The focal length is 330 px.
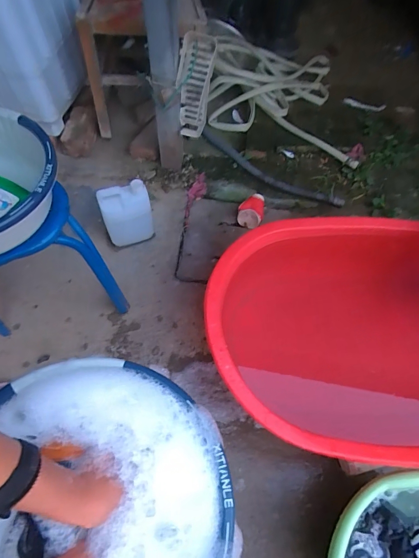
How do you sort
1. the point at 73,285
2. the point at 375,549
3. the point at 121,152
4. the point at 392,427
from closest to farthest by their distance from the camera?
the point at 375,549
the point at 392,427
the point at 73,285
the point at 121,152

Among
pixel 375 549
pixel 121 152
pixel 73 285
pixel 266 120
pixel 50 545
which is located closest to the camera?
pixel 50 545

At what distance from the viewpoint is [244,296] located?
3.531 feet

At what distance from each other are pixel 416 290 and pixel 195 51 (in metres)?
0.99

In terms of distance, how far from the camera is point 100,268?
86.0cm

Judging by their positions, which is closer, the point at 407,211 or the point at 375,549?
the point at 375,549

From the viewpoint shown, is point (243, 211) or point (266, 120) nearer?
point (243, 211)

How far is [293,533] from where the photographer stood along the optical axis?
33.15 inches

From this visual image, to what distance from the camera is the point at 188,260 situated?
3.987 ft

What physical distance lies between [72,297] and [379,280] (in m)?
0.98

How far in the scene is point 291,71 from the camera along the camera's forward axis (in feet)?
5.22

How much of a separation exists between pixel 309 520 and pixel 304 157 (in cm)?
126.1

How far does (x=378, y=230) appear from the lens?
101.7cm

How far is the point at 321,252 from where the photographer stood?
1.03 m

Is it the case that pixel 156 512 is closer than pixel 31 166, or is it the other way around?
pixel 156 512

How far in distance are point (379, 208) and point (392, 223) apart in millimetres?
339

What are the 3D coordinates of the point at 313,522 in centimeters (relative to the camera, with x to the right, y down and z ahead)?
(26.8, 62.9, 86.1)

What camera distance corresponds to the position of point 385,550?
2.305ft

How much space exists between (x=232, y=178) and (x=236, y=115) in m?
0.33

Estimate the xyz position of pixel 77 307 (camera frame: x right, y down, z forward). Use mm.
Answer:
(-423, 92, 1067)

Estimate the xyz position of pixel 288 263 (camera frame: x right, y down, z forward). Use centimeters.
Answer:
(24.9, -4.8, 104.8)

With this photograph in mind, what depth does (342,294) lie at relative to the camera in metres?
1.06

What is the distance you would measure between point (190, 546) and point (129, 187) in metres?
0.89
